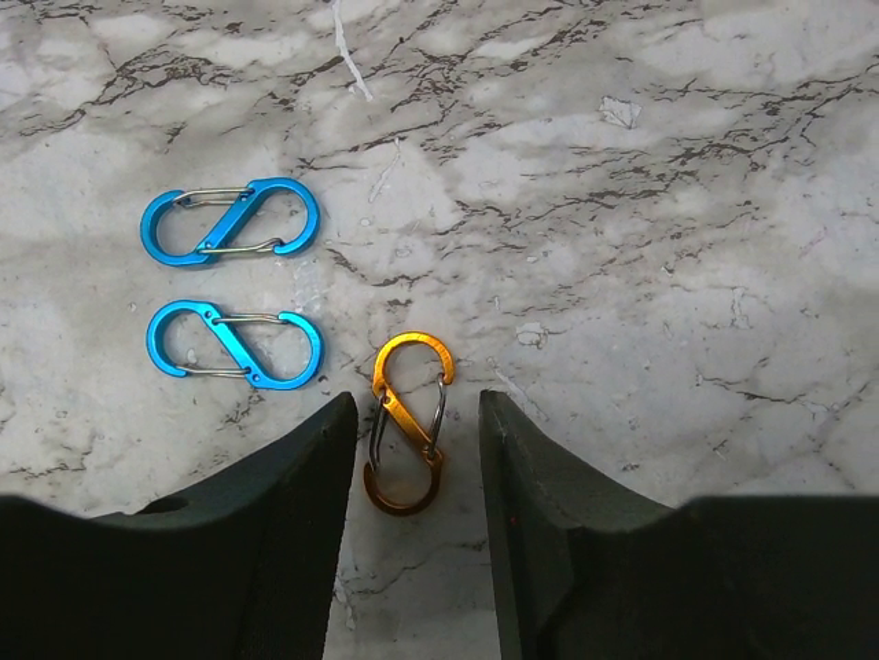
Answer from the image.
Input: To pick up the orange S-clip at (422, 440), how wide is it across?
Output: It's about 18 millimeters across.
Input: Actual length of the orange S-clip at (422, 440), please.
Output: That's around 52 millimeters.
Input: How far off is the orange S-clip at (422, 440) from whoever took this picture?
Output: 152 millimeters or so.
